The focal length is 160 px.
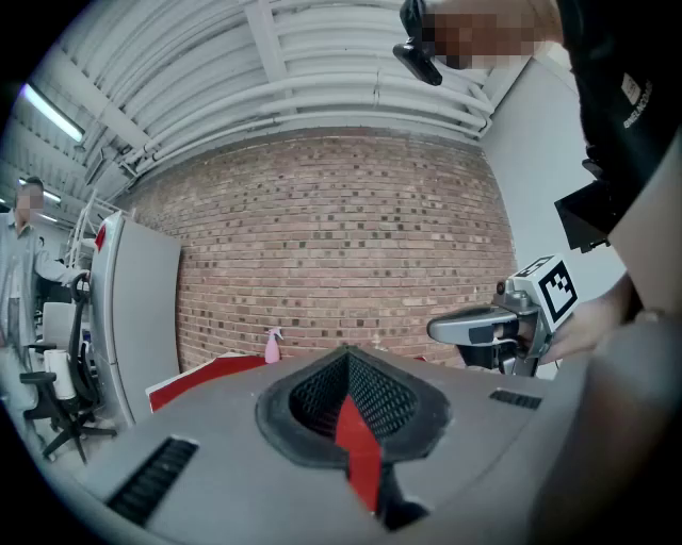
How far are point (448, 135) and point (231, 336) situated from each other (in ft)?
7.999

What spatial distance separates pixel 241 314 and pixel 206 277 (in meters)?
0.397

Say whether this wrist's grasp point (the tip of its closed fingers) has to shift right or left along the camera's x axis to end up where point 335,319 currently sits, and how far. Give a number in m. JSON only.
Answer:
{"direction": "left", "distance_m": 0.059}

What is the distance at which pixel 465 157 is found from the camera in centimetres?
110.5

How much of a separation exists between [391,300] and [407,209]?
614 mm

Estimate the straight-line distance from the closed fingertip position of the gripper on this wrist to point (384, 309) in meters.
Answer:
0.846

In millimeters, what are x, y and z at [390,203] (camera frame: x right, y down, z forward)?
(308, -448, 1003)

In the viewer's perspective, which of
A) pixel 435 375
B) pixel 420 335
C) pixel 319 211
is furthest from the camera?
pixel 319 211

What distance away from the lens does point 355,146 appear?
3.535 ft

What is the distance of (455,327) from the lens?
0.513 ft

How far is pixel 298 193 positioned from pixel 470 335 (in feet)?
3.760

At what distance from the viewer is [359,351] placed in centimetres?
10.2

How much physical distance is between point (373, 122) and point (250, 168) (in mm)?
1103

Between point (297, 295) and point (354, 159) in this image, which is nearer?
point (297, 295)

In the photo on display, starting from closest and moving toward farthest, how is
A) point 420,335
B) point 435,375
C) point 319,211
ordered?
1. point 435,375
2. point 420,335
3. point 319,211

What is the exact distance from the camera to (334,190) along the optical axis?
1.014 metres

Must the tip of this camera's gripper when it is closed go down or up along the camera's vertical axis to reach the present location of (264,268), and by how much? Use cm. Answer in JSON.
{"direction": "up", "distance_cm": 6.8}

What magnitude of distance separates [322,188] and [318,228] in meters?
0.293

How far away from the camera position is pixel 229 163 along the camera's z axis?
3.510ft

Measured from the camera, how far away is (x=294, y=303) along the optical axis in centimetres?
91.1

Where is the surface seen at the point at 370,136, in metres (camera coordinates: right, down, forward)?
(0.216, -1.114, 1.098)

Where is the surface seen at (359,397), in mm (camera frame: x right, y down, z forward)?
(10, 83, 90)

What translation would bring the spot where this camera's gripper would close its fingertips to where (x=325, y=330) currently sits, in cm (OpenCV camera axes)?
(-11.4, 28.8, 78.0)

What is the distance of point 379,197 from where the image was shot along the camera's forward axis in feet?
3.309

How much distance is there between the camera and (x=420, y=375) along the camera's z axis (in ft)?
0.232

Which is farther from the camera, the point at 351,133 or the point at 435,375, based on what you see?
the point at 351,133

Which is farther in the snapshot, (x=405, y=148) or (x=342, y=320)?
(x=405, y=148)
